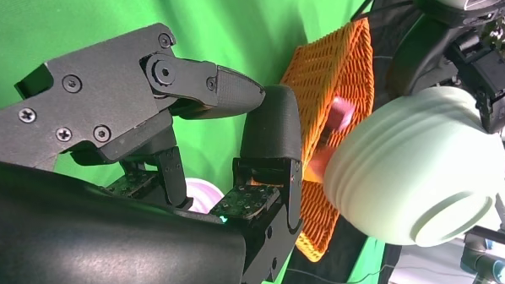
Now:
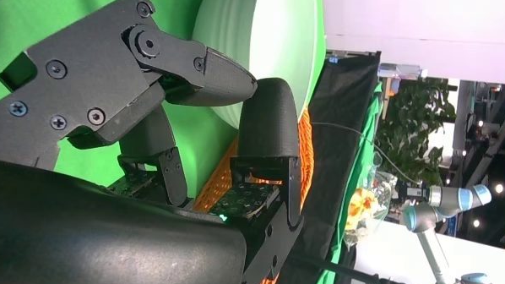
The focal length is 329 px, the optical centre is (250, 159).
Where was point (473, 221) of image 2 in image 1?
out of view
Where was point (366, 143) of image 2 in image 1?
hidden
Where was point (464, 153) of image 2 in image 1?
out of view
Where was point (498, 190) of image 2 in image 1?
out of view
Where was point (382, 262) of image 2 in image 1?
hidden
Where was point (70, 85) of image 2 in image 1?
moved
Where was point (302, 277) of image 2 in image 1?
hidden
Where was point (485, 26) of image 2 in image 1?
out of view
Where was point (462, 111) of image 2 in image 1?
out of view
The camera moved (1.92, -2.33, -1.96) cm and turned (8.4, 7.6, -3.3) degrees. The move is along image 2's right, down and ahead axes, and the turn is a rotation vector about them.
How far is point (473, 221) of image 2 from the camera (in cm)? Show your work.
In image 1: out of view, so can't triangulate
Depth by eye: about 481.8 cm
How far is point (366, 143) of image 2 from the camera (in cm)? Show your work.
In image 1: hidden, so can't triangulate
Depth by eye: about 113.4 cm
